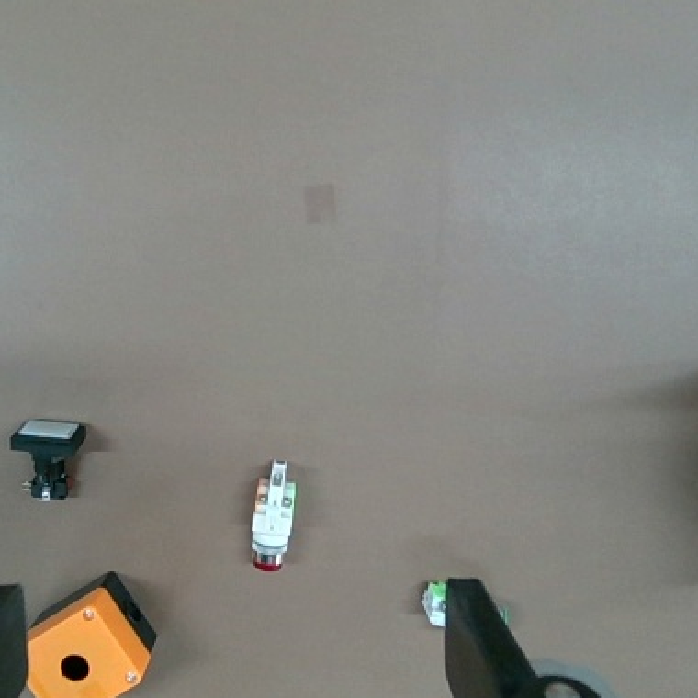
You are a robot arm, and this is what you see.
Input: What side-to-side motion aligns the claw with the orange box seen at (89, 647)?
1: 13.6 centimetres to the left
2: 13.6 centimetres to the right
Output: 1
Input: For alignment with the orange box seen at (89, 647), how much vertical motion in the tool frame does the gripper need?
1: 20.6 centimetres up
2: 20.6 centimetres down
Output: 2
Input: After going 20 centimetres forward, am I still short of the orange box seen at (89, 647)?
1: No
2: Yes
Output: 2
